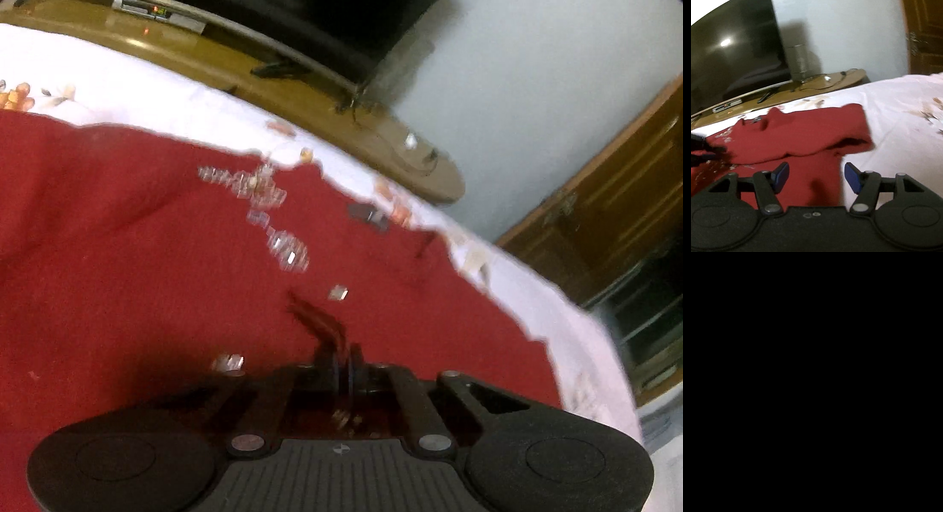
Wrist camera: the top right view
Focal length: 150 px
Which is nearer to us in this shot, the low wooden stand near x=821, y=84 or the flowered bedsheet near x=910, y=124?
The flowered bedsheet
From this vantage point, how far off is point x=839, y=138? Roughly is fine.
245 mm
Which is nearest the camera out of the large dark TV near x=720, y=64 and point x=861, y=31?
The large dark TV near x=720, y=64
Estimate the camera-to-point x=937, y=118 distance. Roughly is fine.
240 mm
